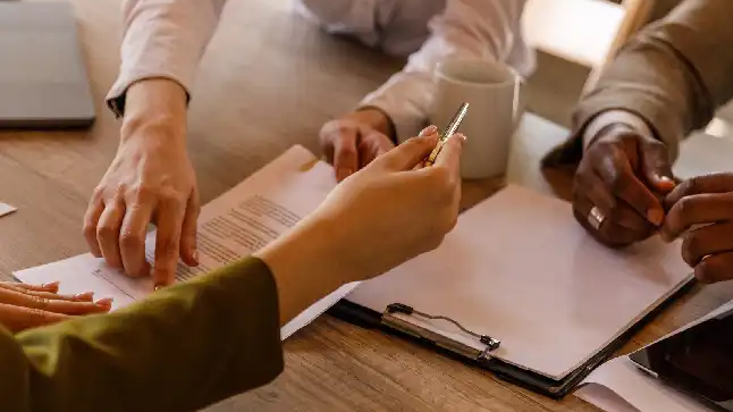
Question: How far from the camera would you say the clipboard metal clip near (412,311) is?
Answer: 1173 mm or so.

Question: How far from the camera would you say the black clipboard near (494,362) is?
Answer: 1135 mm or so.

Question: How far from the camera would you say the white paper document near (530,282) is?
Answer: 1235 mm or so.

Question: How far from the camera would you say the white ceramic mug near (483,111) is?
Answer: 1400 mm or so.

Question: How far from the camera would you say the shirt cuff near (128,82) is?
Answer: 1383 mm or so.

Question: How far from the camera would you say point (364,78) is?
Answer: 1657 mm or so.

